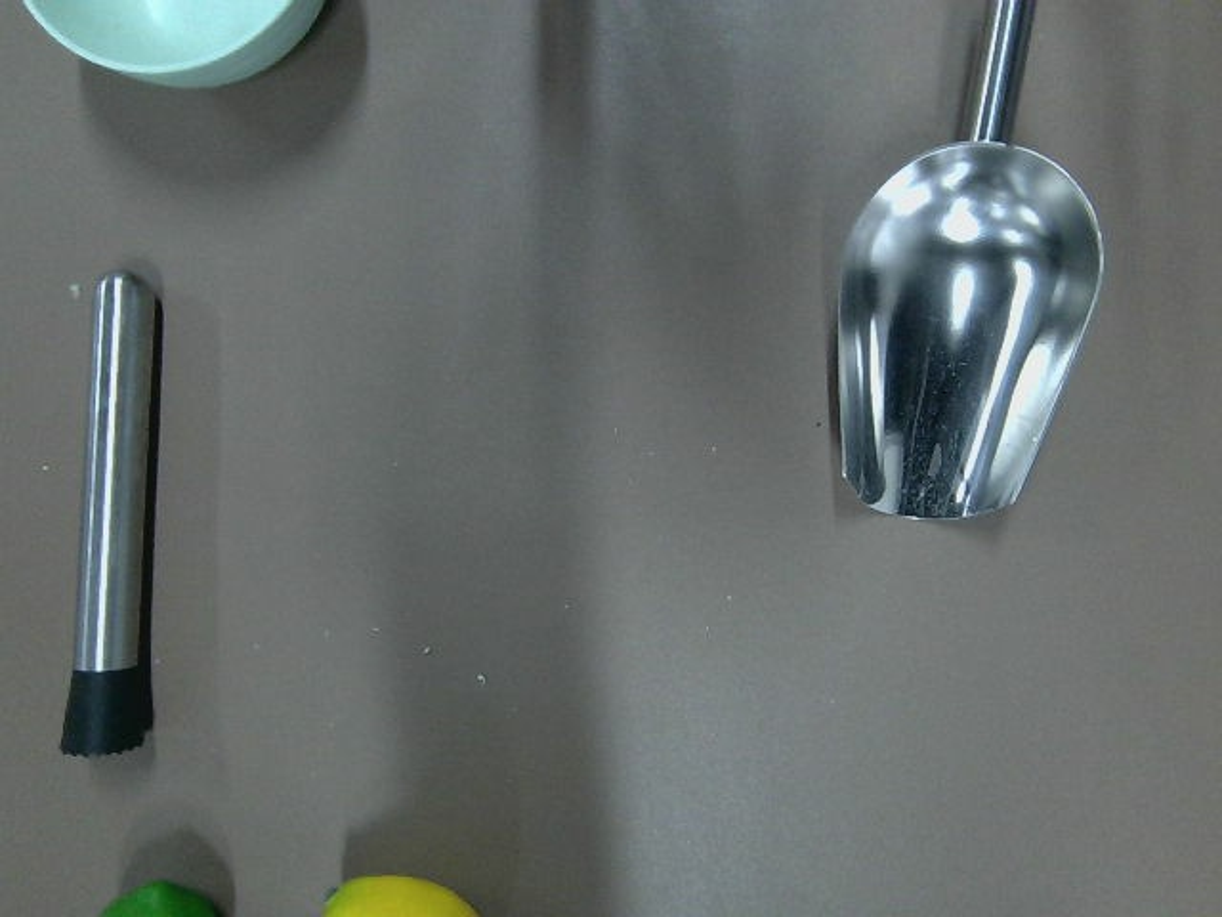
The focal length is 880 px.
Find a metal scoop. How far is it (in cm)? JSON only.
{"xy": [974, 256], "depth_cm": 34.1}
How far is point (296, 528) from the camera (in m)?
0.391
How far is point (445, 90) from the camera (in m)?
0.391
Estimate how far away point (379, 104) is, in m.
0.393
